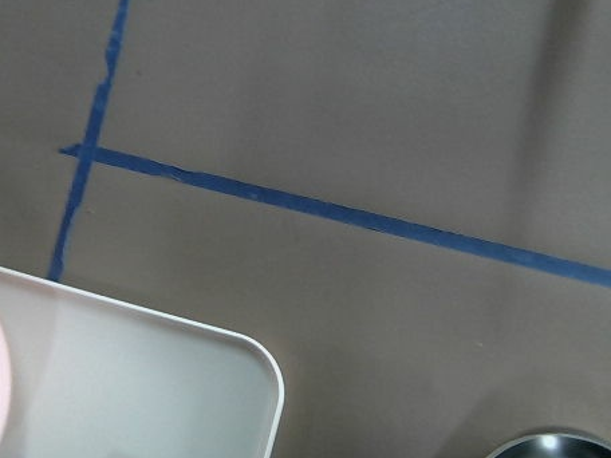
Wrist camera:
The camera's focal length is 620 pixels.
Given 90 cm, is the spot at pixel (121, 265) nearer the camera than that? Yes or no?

yes

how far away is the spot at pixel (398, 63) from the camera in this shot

approximately 39 cm

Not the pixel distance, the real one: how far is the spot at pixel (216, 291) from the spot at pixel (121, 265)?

approximately 6 cm

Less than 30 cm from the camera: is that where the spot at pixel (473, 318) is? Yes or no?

no

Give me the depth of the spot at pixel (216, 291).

approximately 39 cm

